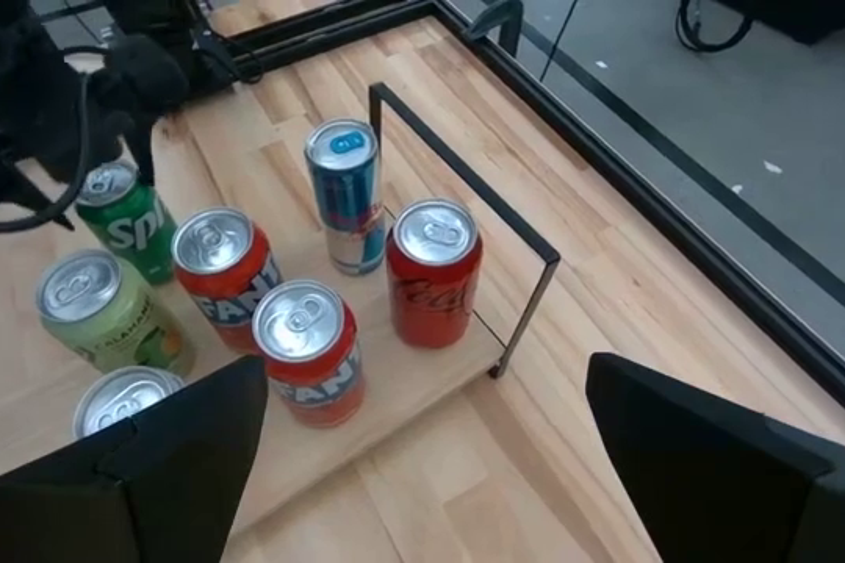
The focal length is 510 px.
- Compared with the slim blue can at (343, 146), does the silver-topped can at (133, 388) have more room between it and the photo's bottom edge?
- no
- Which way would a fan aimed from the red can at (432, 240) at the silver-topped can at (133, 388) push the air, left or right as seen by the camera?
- left
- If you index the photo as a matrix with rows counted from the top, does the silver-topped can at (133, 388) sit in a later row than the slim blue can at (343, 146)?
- yes
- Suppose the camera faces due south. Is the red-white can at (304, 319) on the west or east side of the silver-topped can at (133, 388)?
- west
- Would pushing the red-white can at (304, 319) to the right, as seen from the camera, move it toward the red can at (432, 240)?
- yes
